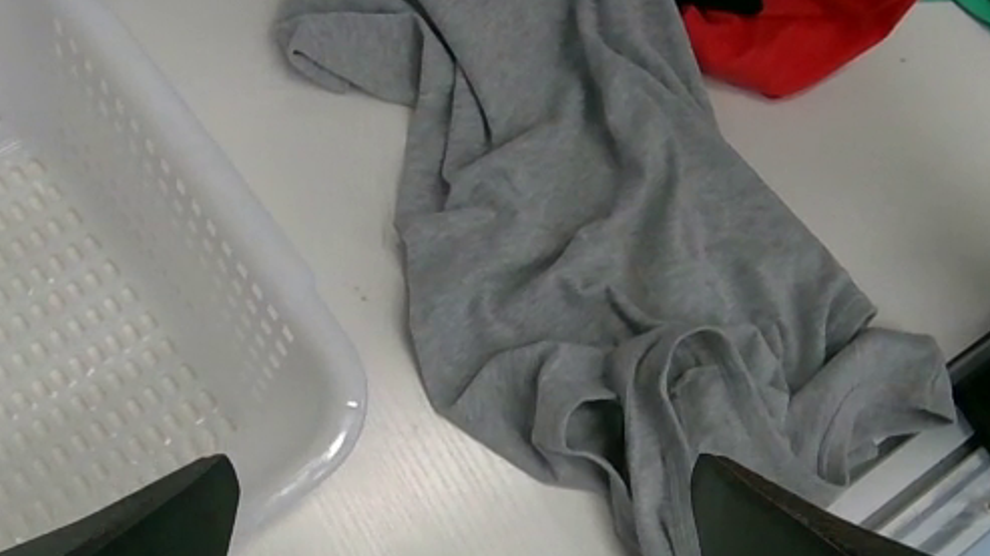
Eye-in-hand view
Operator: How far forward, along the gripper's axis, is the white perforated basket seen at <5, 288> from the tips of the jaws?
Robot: Approximately 0.184 m.
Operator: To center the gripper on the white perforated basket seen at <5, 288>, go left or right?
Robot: Left.
